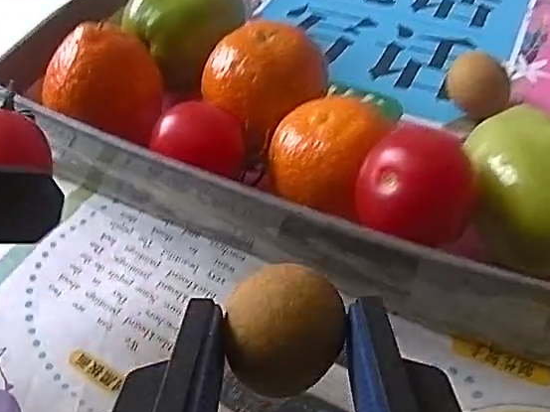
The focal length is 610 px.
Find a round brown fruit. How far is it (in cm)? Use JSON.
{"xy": [281, 313], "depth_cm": 11.3}
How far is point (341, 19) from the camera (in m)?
0.261
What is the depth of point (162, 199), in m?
0.185
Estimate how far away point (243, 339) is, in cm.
11.3
